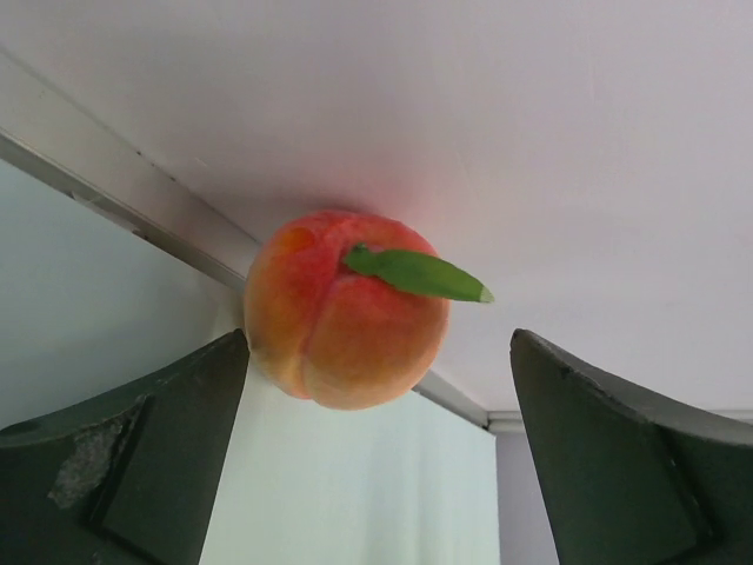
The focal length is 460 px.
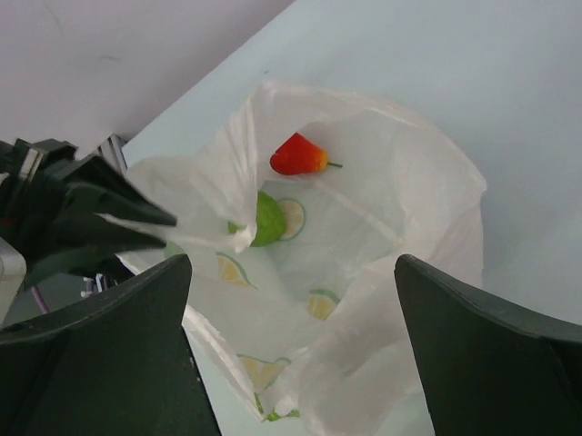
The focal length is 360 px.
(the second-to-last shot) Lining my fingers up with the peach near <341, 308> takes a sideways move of 1.0 cm left.
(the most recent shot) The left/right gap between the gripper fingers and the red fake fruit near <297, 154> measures 0.5 cm right.
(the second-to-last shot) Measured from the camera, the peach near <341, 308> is 13.9 cm away.
